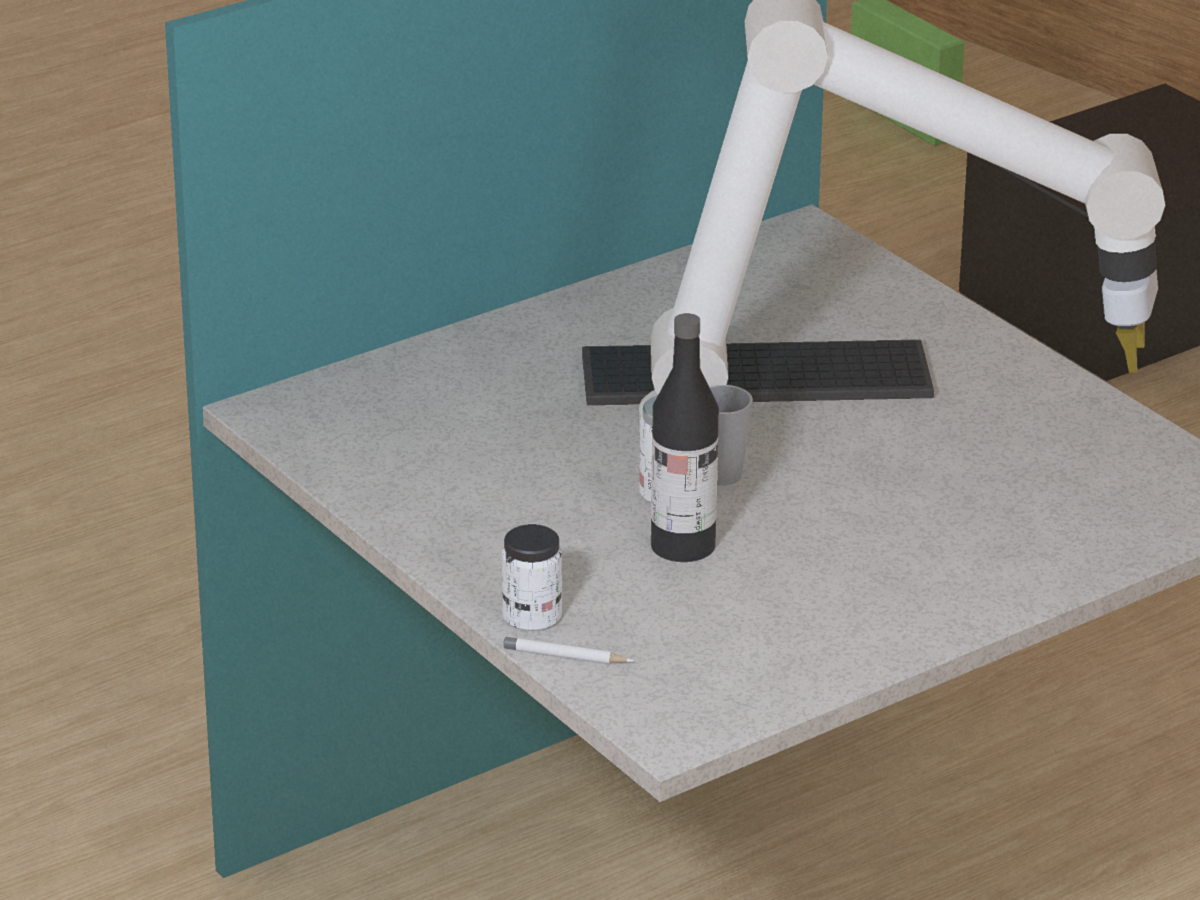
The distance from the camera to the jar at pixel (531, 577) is 4.2 meters.
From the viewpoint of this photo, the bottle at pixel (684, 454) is 4.3 meters away.
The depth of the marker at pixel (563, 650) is 4.2 meters.
